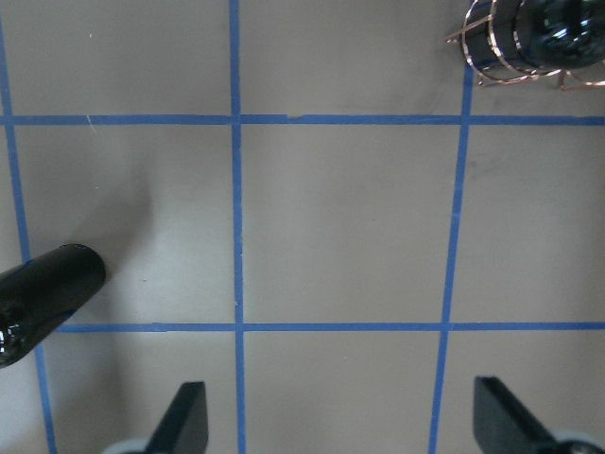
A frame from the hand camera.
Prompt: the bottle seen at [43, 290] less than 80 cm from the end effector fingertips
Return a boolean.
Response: True

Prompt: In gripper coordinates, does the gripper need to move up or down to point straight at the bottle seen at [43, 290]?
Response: Down

